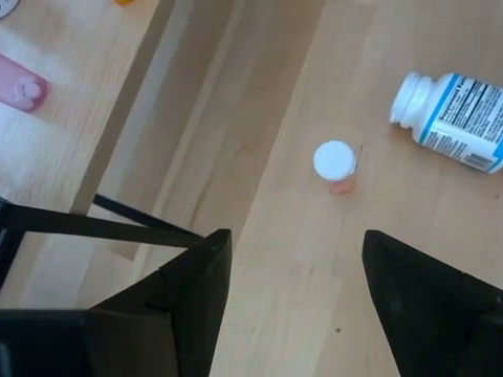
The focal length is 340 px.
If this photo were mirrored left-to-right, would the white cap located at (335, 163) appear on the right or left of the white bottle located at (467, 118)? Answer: right
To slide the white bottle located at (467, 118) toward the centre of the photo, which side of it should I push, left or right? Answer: right
